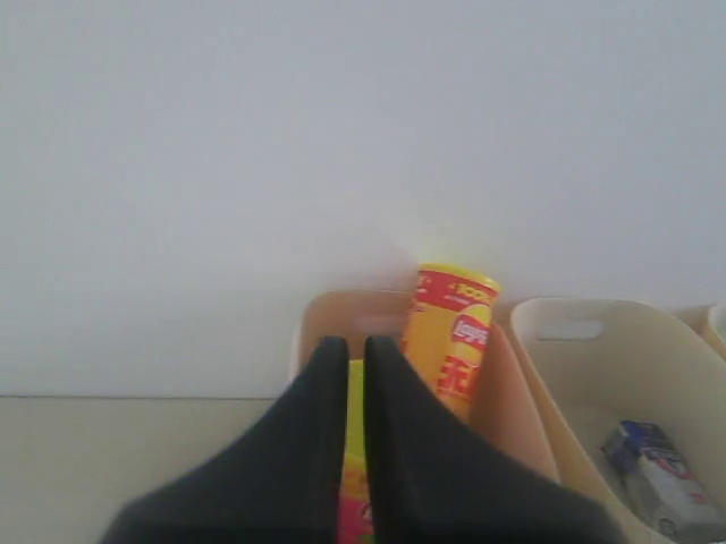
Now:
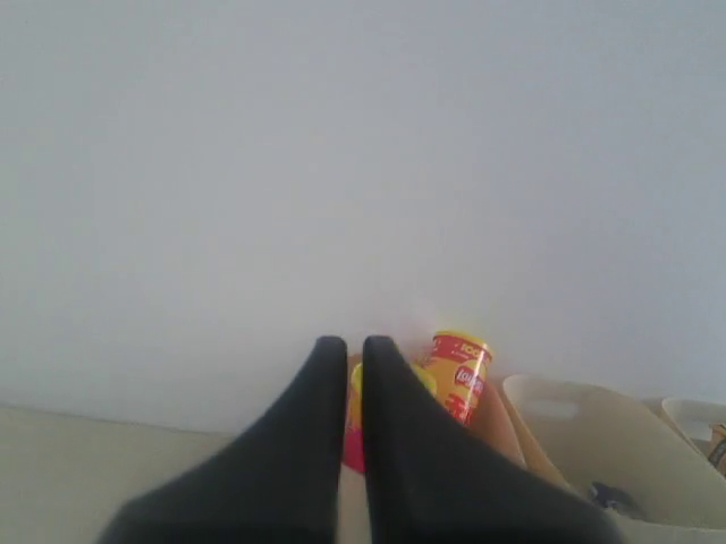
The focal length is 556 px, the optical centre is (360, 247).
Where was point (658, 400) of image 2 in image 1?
[704, 309]
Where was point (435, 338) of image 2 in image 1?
[420, 273]
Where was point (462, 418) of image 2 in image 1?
[463, 386]
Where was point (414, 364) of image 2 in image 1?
[396, 304]
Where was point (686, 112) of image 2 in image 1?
out of view
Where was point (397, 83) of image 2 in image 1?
out of view
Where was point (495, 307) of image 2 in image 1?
[502, 227]
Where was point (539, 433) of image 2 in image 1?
[553, 358]
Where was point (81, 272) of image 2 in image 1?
out of view
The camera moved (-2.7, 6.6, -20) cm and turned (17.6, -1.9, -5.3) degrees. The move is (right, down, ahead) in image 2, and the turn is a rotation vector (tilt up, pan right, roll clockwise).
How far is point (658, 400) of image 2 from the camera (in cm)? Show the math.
Match in image 1: (704, 309)
Lens distortion: small
Corrected for the turn = (704, 309) rotated by (-17.6, 1.9, 5.3) degrees = (749, 536)
Parallax in y = 536 − 400 = 136 px
Pixels from centre = 536 − 247 = 289 px
Depth = (focal length × move down − pixels from centre × move ahead) / parallax = (556 × 6.6 − 289 × (-20)) / 136 = (3669.6 − (-5780)) / 136 = 9449.6 / 136 = 69.5 cm
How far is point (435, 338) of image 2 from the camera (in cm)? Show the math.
Match in image 1: (420, 273)
Lens distortion: small
Corrected for the turn = (420, 273) rotated by (-17.6, 1.9, 5.3) degrees = (432, 460)
Parallax in y = 460 − 338 = 122 px
Pixels from centre = 460 − 247 = 213 px
Depth = (focal length × move down − pixels from centre × move ahead) / parallax = (556 × 6.6 − 213 × (-20)) / 122 = (3669.6 − (-4260)) / 122 = 7929.6 / 122 = 65.0 cm
